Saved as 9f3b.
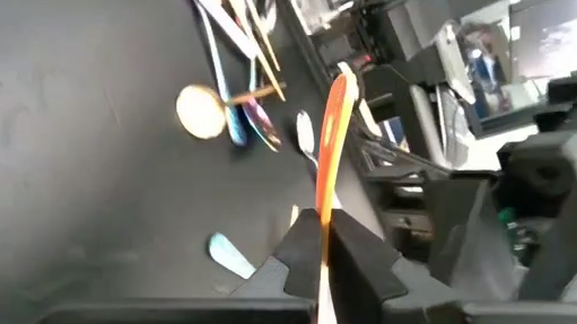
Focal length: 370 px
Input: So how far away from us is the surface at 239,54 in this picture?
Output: roughly 14 inches
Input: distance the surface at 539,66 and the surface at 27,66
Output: roughly 44 inches
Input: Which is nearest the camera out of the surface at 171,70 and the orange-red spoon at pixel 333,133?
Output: the orange-red spoon at pixel 333,133
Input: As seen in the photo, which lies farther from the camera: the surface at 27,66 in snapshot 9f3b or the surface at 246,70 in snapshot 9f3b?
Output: the surface at 246,70 in snapshot 9f3b
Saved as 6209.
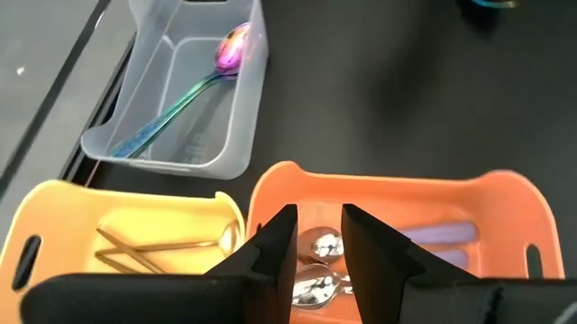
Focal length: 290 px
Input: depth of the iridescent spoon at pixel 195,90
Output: roughly 12 inches
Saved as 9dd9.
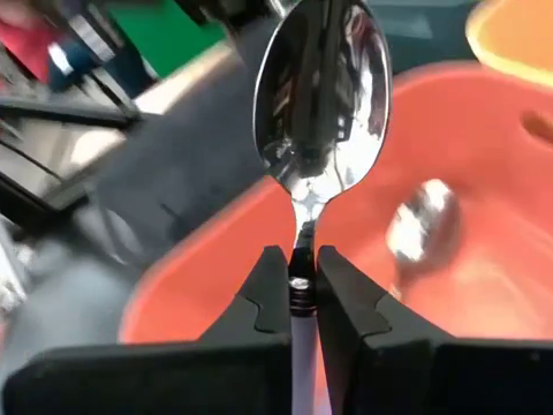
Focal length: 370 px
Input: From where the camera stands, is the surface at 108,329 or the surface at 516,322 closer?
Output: the surface at 516,322
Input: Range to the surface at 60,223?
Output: roughly 19 inches
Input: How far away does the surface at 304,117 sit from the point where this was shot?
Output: roughly 4 inches
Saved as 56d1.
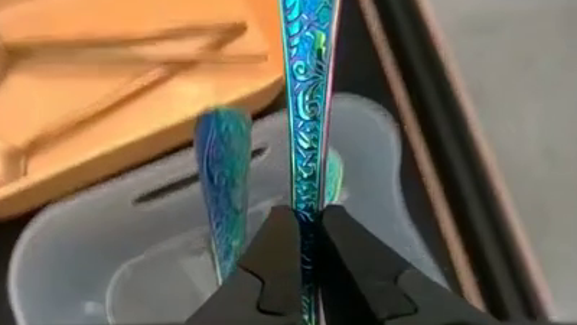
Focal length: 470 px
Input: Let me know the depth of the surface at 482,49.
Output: roughly 54 inches
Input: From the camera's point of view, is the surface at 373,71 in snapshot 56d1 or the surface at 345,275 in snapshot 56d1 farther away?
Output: the surface at 373,71 in snapshot 56d1
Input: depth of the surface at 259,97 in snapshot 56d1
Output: roughly 9 inches
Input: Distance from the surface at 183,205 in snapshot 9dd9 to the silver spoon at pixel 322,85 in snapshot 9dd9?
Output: roughly 10 inches
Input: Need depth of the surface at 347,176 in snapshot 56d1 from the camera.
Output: roughly 8 inches
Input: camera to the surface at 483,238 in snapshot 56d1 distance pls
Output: roughly 10 inches
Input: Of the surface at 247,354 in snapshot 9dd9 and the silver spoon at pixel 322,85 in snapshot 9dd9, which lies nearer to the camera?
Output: the surface at 247,354 in snapshot 9dd9
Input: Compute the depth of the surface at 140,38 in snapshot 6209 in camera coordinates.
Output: roughly 12 inches
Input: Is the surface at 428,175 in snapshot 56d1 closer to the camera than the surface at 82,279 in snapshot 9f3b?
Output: no
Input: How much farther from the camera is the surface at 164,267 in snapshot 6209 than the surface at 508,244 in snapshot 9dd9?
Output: 4 inches
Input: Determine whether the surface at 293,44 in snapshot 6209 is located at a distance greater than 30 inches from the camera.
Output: no
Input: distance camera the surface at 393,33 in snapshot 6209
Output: roughly 13 inches
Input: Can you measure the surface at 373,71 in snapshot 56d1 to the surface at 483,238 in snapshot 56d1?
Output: roughly 4 inches
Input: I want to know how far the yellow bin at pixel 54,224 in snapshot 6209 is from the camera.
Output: roughly 11 inches
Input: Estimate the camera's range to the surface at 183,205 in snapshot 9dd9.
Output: roughly 14 inches
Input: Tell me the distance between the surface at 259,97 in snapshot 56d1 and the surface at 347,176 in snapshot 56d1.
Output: roughly 2 inches
